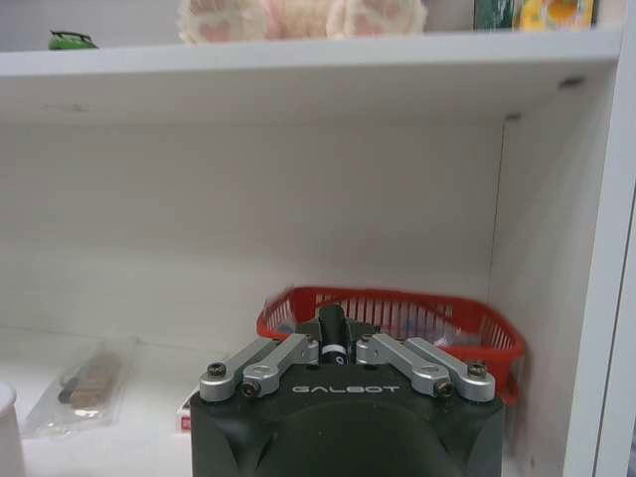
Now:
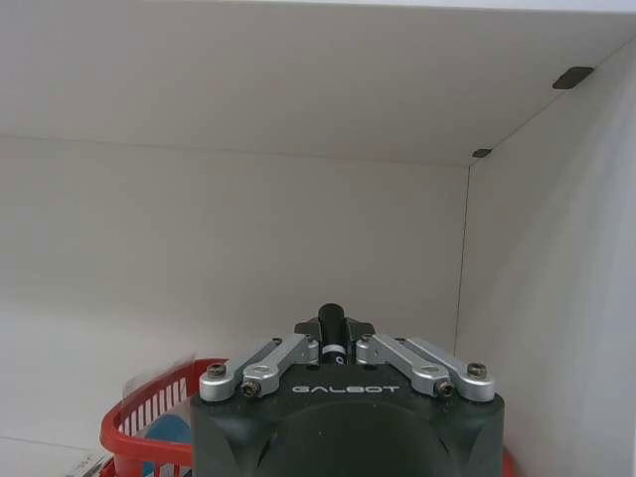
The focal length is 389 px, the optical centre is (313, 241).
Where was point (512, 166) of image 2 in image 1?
[534, 133]
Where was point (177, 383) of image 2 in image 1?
[285, 303]
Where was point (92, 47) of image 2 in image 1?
[236, 85]
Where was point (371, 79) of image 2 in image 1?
[425, 89]
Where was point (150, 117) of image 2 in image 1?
[254, 111]
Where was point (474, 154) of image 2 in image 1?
[507, 118]
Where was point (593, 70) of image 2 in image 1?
[582, 79]
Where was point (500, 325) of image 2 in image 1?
[521, 252]
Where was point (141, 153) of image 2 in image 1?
[236, 131]
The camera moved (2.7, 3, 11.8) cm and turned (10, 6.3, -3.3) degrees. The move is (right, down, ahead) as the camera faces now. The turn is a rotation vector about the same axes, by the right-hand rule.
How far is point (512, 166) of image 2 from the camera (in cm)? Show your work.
In image 1: (534, 133)
Lens distortion: small
With the camera's turn undone = (534, 133) rotated by (-10, -6.3, 3.3) degrees = (479, 218)
Shift in y = 218 - 166 = 52 px
Pixels from centre = 218 - 241 = -23 px
Depth = (focal length × move down - pixels from centre × move ahead) / shift = (389 × 3 - (-23) × 11.8) / 52 = (1167 - (-271.4)) / 52 = 1438.4 / 52 = 27.7 cm
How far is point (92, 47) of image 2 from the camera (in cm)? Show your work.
In image 1: (236, 85)
Lens distortion: small
With the camera's turn undone = (236, 85) rotated by (-10, -6.3, 3.3) degrees = (203, 151)
Shift in x = 203 - 92 = 111 px
Pixels from centre = 203 - 313 = -110 px
Depth = (focal length × move right - pixels from centre × move ahead) / shift = (389 × 2.7 - (-110) × 11.8) / 111 = (1050.3 - (-1298)) / 111 = 2348.3 / 111 = 21.2 cm
